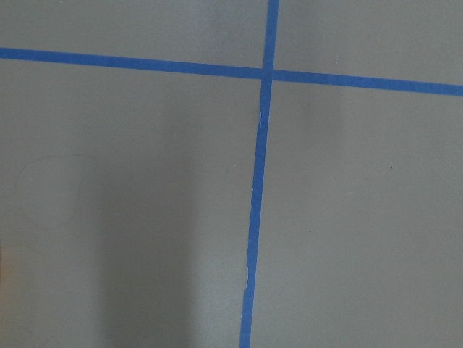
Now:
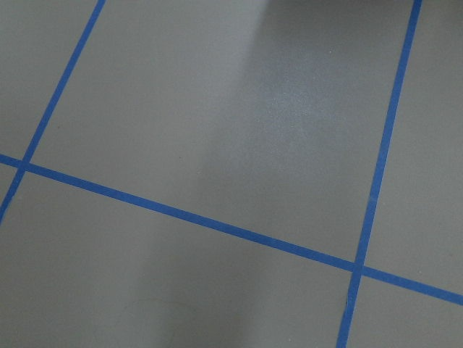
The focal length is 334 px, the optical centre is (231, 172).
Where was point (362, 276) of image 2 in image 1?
[273, 81]
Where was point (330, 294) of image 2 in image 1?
[241, 108]
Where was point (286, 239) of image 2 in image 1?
[183, 59]
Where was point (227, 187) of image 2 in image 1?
[101, 12]
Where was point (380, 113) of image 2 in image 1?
out of view
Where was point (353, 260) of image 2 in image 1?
[260, 66]
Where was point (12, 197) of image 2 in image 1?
out of view
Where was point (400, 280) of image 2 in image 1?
[314, 76]
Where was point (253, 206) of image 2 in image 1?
[137, 29]
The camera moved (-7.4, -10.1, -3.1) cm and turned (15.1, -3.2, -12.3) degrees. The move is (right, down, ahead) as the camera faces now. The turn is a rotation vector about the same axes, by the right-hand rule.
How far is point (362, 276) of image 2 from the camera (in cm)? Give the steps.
Same point in image 1: (273, 81)
Lens distortion: small
Corrected for the turn = (273, 81) rotated by (-15.1, 3.2, 12.3) degrees = (299, 183)
Shift in y = 183 - 276 = -93 px
Pixels from centre = 183 - 172 = 11 px
Depth = (focal length * move down - pixels from centre * move ahead) / shift = (334 * (-10.1) - 11 * (-3.1)) / (-93) = (-3373.4 - (-34.1)) / (-93) = -3339.3 / (-93) = 35.9 cm
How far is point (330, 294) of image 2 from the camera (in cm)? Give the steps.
Same point in image 1: (241, 108)
Lens distortion: small
Corrected for the turn = (241, 108) rotated by (-15.1, 3.2, 12.3) degrees = (263, 202)
Shift in y = 202 - 294 = -92 px
Pixels from centre = 202 - 172 = 30 px
Depth = (focal length * move down - pixels from centre * move ahead) / shift = (334 * (-10.1) - 30 * (-3.1)) / (-92) = (-3373.4 - (-93)) / (-92) = -3280.4 / (-92) = 35.7 cm
